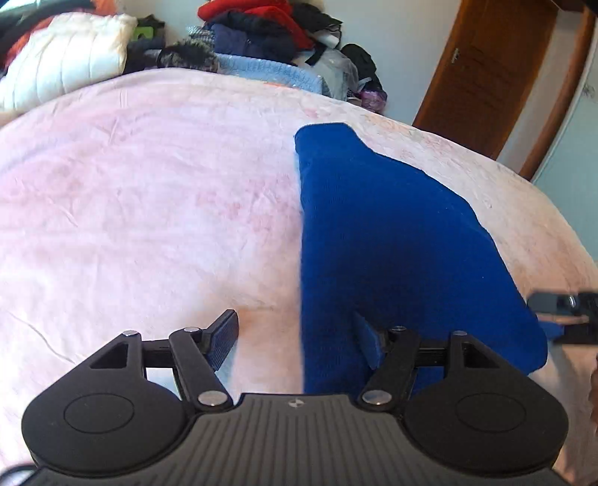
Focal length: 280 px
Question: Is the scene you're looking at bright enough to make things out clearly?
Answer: Yes, the scene is well lit and the main things are easy to make out.

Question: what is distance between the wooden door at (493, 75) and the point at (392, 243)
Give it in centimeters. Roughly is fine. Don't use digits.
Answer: two hundred forty-four centimetres

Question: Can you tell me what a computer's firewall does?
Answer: A firewall monitors network traffic and blocks connections that its rules don't allow.

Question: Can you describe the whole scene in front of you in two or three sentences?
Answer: My dark gripper jaws are at the bottom of the view, over a broad surface covered in pale pink fabric with a piece of blue cloth on it. Piles of clothes and fabric sit at the far side, with a brown door behind them to the right. Part of another dark gripper-like tool reaches in from the right edge.

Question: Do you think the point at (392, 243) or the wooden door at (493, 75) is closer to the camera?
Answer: the point at (392, 243)

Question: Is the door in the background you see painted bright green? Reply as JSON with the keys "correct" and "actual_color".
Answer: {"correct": false, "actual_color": "brown"}

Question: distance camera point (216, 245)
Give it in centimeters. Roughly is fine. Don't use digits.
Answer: nineteen centimetres

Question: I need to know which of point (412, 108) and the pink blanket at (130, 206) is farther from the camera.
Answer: point (412, 108)

